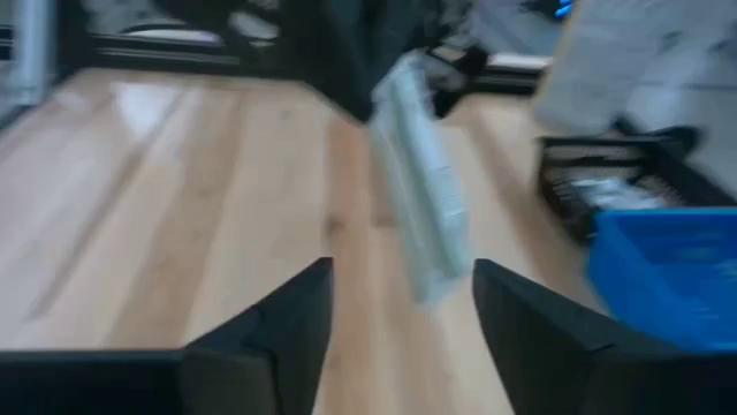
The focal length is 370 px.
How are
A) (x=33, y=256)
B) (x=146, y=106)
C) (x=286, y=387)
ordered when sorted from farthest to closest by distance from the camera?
(x=146, y=106), (x=33, y=256), (x=286, y=387)

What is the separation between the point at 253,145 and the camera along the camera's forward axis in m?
0.408

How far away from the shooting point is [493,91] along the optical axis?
58.3 centimetres

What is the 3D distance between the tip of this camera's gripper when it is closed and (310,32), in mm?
114

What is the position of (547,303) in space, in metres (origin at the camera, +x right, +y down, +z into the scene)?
(0.036, 0.019, 0.076)

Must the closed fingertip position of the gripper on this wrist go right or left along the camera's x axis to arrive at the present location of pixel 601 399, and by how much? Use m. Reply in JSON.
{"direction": "right", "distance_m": 0.025}

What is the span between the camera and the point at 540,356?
0.072 meters

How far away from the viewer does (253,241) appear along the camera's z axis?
0.306m

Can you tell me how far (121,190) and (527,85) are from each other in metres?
0.558

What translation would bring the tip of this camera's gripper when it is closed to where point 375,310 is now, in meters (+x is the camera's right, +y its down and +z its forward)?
(-0.006, 0.055, 0.162)

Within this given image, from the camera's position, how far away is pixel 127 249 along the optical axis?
11.26 inches

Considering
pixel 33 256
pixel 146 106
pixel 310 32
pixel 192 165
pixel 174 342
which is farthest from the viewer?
pixel 146 106

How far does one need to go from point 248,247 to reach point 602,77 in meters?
0.458

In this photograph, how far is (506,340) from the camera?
8.6 cm

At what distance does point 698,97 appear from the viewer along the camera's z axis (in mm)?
3016

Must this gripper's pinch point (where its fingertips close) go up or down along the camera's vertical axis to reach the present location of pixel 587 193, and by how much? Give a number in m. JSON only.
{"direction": "up", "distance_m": 0.033}

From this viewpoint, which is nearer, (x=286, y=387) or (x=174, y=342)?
(x=286, y=387)

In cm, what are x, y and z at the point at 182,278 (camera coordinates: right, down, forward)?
(-13.7, 5.1, 27.2)

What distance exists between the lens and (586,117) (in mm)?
490

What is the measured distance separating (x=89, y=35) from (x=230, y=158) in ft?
1.006

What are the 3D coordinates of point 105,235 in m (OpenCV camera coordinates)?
(-0.209, 0.021, 0.293)

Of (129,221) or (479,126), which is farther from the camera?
(479,126)

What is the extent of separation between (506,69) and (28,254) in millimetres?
625

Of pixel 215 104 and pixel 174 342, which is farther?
pixel 215 104

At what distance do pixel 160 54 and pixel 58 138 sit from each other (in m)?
0.197

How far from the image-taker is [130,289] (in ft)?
0.854

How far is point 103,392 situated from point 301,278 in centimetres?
5.6
